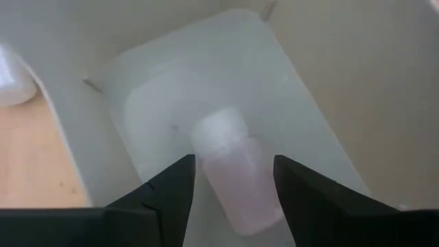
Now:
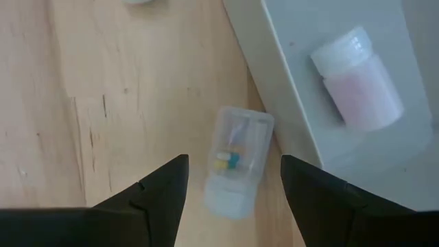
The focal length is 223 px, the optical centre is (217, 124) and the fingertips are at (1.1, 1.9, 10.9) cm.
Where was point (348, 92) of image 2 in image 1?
[224, 178]
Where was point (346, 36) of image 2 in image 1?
[217, 113]
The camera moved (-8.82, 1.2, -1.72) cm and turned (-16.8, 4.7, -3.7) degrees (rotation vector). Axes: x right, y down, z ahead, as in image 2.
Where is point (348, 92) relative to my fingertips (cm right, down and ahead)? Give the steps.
In image 1: (224, 178)
Lens distortion: small
With the camera's turn undone = (224, 178) rotated by (16.8, -4.7, 3.7) degrees = (204, 111)
Disparity in x = 204 - 348 = -144 px
Pixels from centre = 204 - 217 = -13 px
Depth = (focal length × move right - pixels from centre × move ahead) / disparity = (223 × (-8.82) - (-13) × (-1.72)) / (-144) = (-1966.86 - 22.36) / (-144) = -1989.22 / (-144) = 13.8 cm
Right of the camera = (x - centre x) × depth / focal length = (348 - 217) × 13.8 / 223 = 8.1 cm
Down from the camera = (y - centre y) × depth / focal length = (92 - 124) × 13.8 / 223 = -2.0 cm
Offset = (right, down, depth) - fingertips = (8.1, -2.0, 13.8) - (1.1, 1.9, 10.9) = (7.0, -3.9, 2.9) cm
Between the fingers? no
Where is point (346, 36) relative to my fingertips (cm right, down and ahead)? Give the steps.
In image 1: (217, 113)
Lens distortion: small
With the camera's turn undone = (217, 113) rotated by (16.8, -4.7, 3.7) degrees = (201, 44)
Disparity in x = 201 - 346 = -145 px
Pixels from centre = 201 - 217 = -16 px
Depth = (focal length × move right - pixels from centre × move ahead) / disparity = (223 × (-8.82) - (-16) × (-1.72)) / (-145) = (-1966.86 - 27.52) / (-145) = -1994.38 / (-145) = 13.8 cm
Right of the camera = (x - centre x) × depth / focal length = (346 - 217) × 13.8 / 223 = 8.0 cm
Down from the camera = (y - centre y) × depth / focal length = (36 - 124) × 13.8 / 223 = -5.4 cm
Offset = (right, down, depth) - fingertips = (8.0, -5.4, 13.8) - (1.1, 1.9, 10.9) = (6.9, -7.3, 2.9) cm
Between the fingers? no
